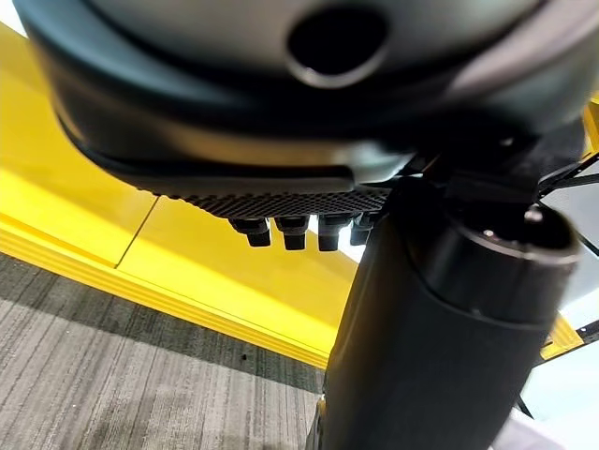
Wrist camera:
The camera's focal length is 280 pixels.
Please compute the straight-line distance between the spot at pixel (408, 249) and the spot at pixel (38, 375). Report lengths in inches. Tell me briefly.
roughly 23.8 inches

Please compute the straight-line distance between the spot at pixel (24, 89) and the spot at pixel (56, 352). Report lengths in inches. Tell me briefly.
roughly 17.0 inches

Please compute the straight-line distance between the spot at pixel (45, 414) and the spot at pixel (80, 412). Report lengths in inches. Tell me briefly.
roughly 1.7 inches

Give me the depth of the spot at pixel (56, 352). Report lengths in inches. Answer in a sentence.
The camera is 17.9 inches from the spot at pixel (56, 352).

What's the camera depth reading for the spot at pixel (24, 89) (inches)? Tell me briefly.
17.8 inches.

What's the depth of the spot at pixel (38, 375) in this frame (inches)? Tell me briefly.
Somewhere near 16.7 inches.

